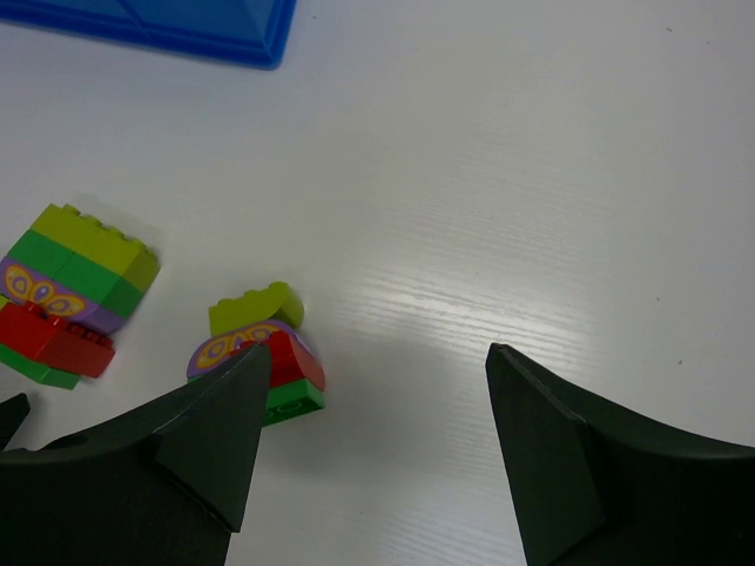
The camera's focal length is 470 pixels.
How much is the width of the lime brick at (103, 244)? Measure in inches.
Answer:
0.8 inches
